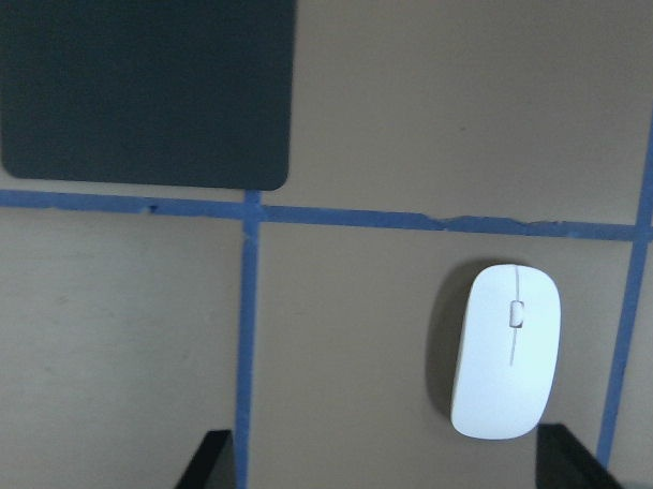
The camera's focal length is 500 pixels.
(1) lateral delta fingertips to the mouse at (510,326)
(Unit: mm)
Solution: right: 82
(2) Looking at this photo, what's the depth of the mouse at (510,326)? (Unit: mm) Number only.
Solution: 284
